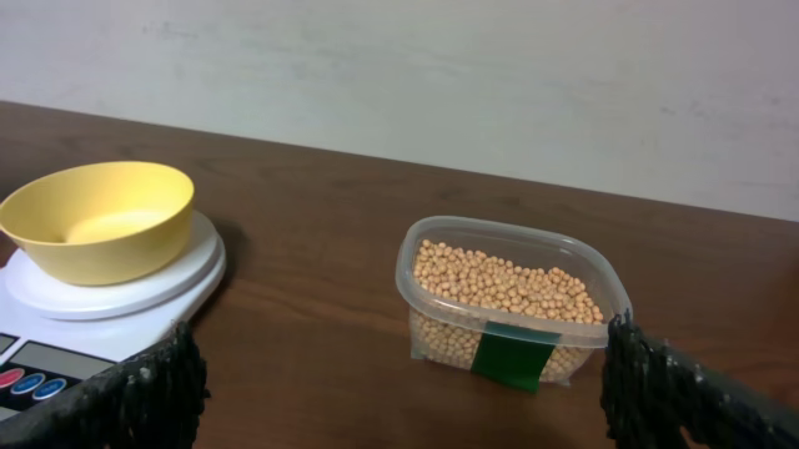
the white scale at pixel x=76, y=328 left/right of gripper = Left.
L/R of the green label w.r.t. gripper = Right.
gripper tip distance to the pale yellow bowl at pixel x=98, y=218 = 32.4 centimeters.
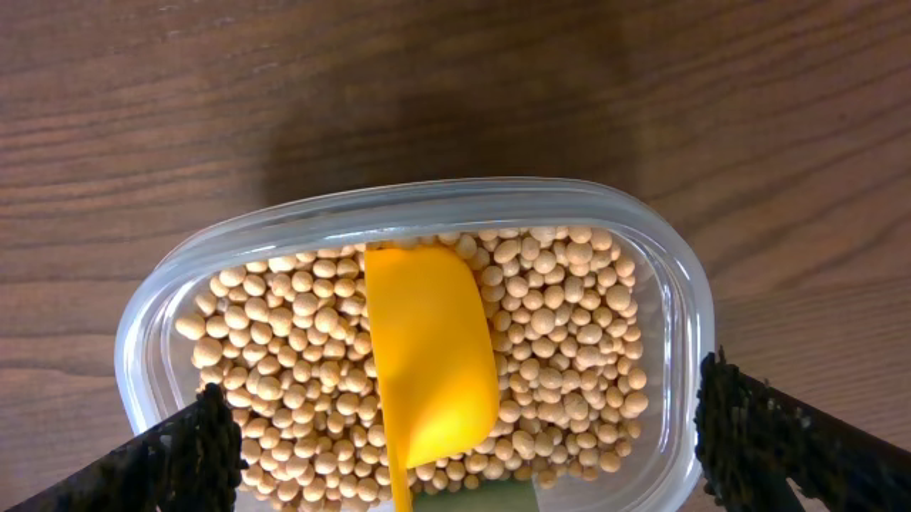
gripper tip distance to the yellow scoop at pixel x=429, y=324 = 3.6 centimeters.
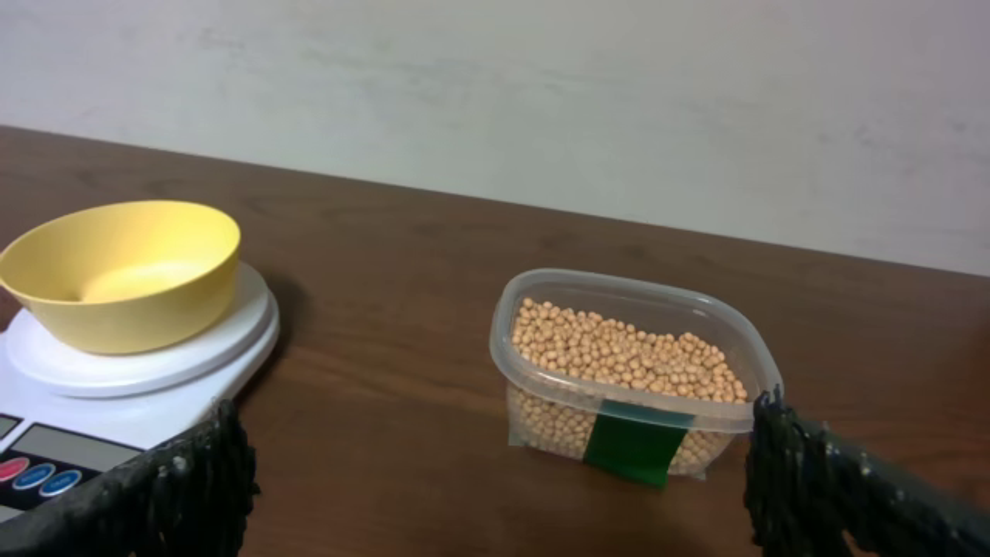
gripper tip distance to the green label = 19.4 centimeters.
